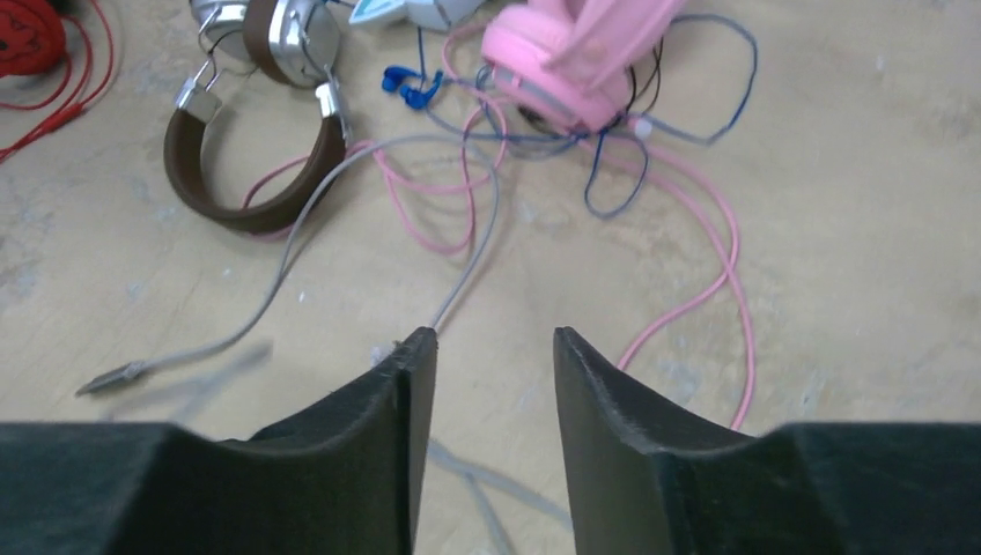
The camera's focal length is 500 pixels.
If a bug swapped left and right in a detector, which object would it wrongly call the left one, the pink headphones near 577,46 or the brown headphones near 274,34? the pink headphones
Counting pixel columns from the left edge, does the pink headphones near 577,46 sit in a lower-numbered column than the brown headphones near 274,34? no
